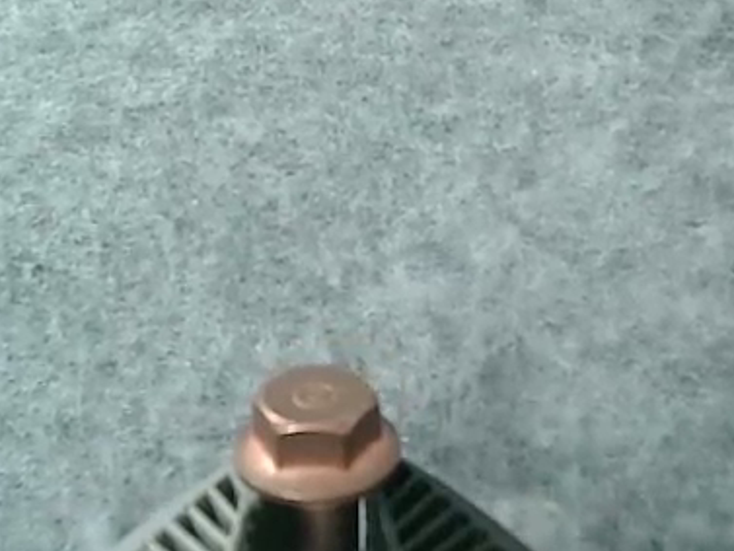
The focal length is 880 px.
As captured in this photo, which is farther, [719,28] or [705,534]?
[719,28]

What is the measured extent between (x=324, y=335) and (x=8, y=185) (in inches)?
3.36

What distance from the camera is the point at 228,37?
224 mm

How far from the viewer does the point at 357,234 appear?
0.191 metres

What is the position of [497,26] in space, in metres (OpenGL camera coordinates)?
(0.032, 0.060, -0.217)

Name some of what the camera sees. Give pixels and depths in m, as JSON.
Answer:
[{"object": "copper bolt", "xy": [316, 435], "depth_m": 0.105}]

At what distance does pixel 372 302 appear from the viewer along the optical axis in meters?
0.182

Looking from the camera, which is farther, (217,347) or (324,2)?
(324,2)

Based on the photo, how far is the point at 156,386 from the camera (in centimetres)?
17.9

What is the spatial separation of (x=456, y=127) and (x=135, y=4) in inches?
3.61

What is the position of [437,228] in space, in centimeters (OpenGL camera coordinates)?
(1.5, 1.0, -19.0)

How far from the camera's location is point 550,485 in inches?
6.26

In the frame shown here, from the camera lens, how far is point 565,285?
7.06 inches

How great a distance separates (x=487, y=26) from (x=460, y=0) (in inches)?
0.42

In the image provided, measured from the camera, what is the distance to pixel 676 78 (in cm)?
20.3

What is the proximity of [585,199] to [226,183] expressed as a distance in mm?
79

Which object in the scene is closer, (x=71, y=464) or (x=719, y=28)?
(x=71, y=464)

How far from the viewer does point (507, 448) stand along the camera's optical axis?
0.163 meters
